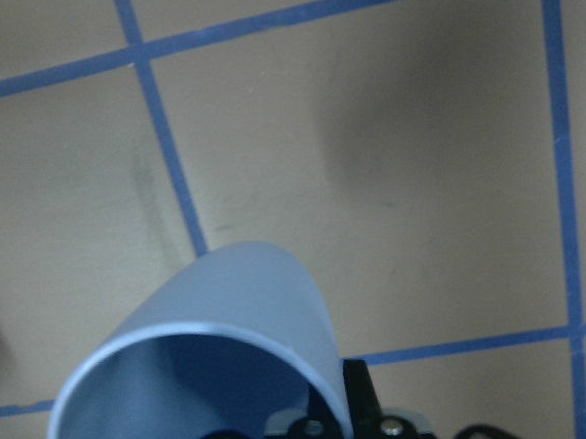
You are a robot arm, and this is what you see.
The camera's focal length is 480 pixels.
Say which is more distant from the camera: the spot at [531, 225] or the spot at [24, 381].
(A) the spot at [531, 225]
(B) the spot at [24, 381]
B
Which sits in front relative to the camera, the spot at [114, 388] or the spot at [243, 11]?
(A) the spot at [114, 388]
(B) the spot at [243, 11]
A
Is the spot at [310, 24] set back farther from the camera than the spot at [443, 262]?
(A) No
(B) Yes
A
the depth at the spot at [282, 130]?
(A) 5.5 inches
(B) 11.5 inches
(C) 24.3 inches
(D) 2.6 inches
B
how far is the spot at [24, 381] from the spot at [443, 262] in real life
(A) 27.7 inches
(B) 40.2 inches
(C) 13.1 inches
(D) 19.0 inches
C
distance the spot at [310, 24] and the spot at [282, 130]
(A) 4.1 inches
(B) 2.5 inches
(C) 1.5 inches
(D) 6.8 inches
B
